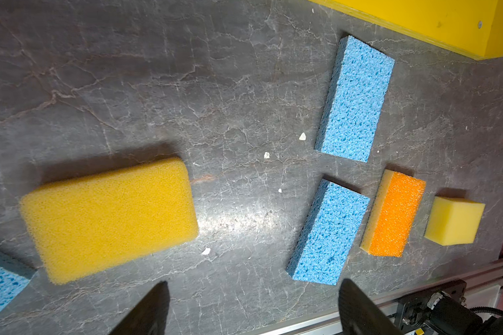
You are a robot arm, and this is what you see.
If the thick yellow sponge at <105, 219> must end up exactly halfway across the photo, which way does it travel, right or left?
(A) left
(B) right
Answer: B
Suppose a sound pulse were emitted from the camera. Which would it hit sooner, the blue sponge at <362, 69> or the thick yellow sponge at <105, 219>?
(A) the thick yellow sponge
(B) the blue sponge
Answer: A
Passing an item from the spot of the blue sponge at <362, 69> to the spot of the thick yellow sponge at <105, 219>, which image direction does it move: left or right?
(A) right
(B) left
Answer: B
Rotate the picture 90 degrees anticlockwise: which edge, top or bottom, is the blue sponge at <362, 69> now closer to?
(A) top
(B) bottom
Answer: A
